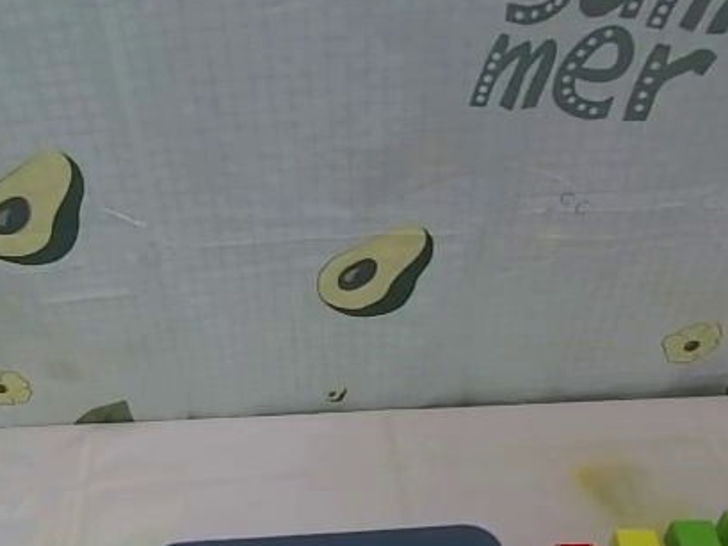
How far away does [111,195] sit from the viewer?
1.987ft

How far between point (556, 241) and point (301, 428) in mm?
293

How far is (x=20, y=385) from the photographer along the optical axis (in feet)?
2.361

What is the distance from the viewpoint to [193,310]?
687 millimetres

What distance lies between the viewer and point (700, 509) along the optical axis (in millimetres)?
672

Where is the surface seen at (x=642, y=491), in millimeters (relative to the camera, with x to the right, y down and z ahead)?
(222, 196, 693)

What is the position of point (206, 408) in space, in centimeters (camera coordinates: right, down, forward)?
(-14.6, 14.0, 76.9)

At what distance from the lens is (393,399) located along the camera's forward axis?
2.574 ft

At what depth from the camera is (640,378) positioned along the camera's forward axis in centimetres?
80.2

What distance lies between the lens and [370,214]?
2.148 feet

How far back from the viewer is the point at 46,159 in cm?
57.5

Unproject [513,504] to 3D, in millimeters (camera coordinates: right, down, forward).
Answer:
(118, 207, 681)

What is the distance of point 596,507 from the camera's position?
0.676 m
